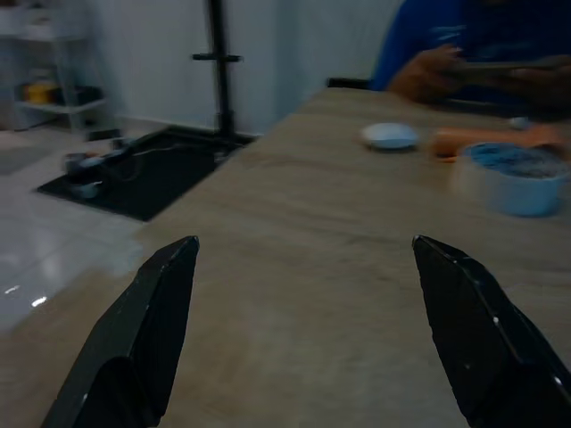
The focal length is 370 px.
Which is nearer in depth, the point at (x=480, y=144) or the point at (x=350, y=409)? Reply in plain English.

The point at (x=350, y=409) is the nearer one.

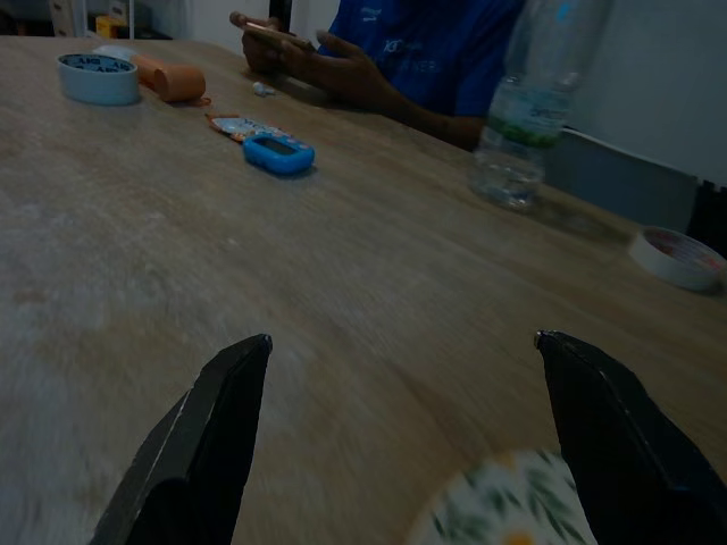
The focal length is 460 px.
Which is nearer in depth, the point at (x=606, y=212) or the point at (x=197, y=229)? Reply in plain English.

The point at (x=197, y=229) is the nearer one.

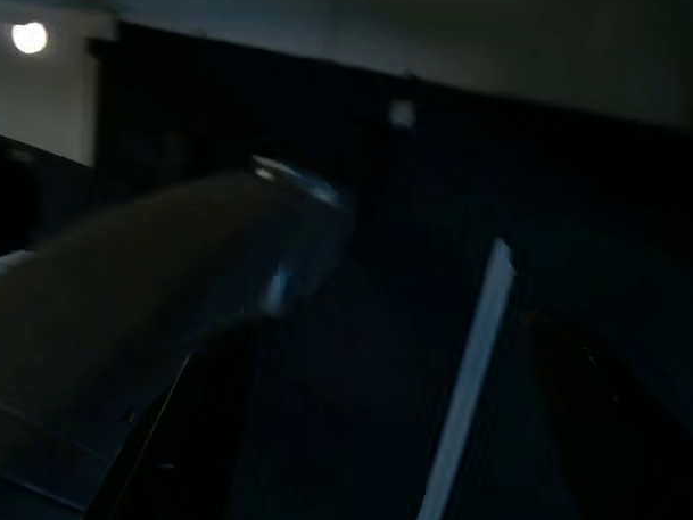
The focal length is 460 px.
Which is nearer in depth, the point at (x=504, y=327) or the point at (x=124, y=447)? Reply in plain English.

The point at (x=124, y=447) is the nearer one.

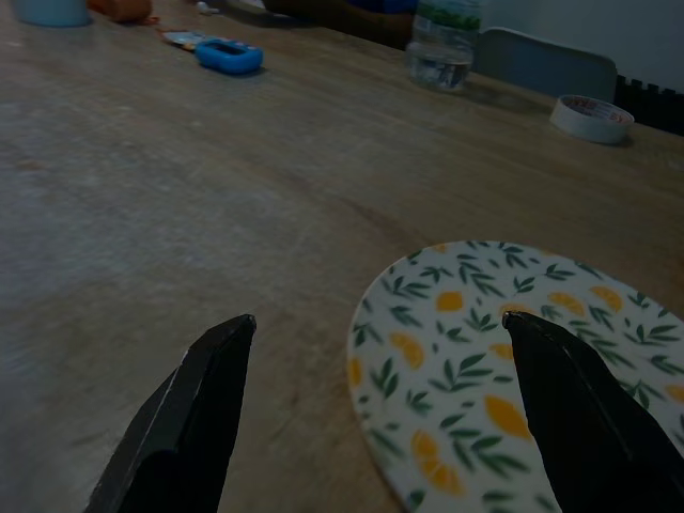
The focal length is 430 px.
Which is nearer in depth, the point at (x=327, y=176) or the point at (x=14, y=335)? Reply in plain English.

The point at (x=14, y=335) is the nearer one.

